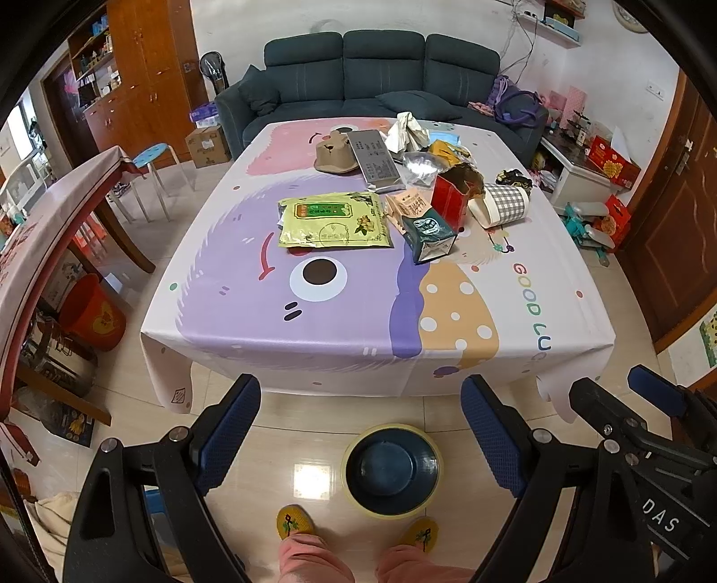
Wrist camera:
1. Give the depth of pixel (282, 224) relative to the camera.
Its depth is about 36.0 cm.
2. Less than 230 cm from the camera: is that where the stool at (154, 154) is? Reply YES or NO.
YES
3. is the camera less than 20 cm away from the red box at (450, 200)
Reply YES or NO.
NO
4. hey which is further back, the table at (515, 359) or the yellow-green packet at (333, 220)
My answer is the yellow-green packet.
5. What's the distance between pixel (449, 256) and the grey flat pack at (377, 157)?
About 20.8 cm.
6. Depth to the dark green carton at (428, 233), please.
About 31.0 cm from the camera.
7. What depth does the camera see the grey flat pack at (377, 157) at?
Around 40.1 cm.
